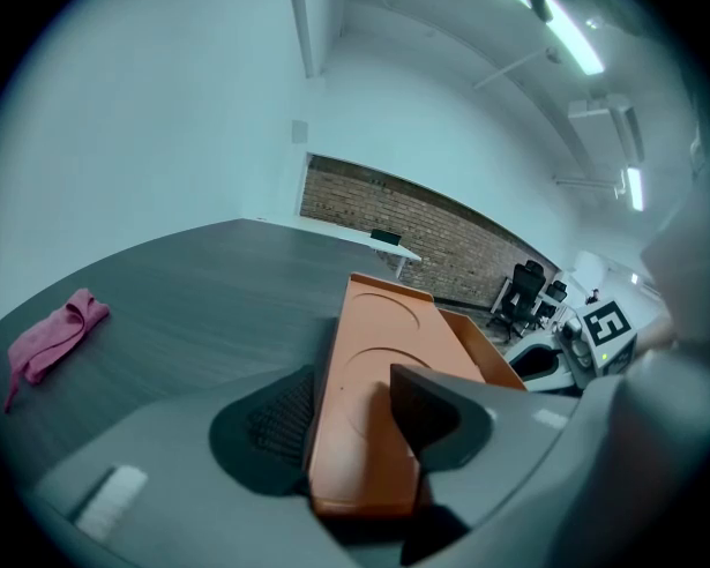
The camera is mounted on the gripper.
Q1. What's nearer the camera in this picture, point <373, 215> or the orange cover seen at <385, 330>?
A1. The orange cover seen at <385, 330>.

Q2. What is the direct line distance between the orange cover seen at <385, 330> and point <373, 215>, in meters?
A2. About 1.807m.

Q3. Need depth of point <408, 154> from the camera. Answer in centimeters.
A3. About 142.3cm.

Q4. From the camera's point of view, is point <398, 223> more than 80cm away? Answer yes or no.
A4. Yes.

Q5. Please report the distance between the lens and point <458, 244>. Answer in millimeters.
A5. About 2018mm.

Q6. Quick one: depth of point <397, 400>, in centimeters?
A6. About 8.5cm.

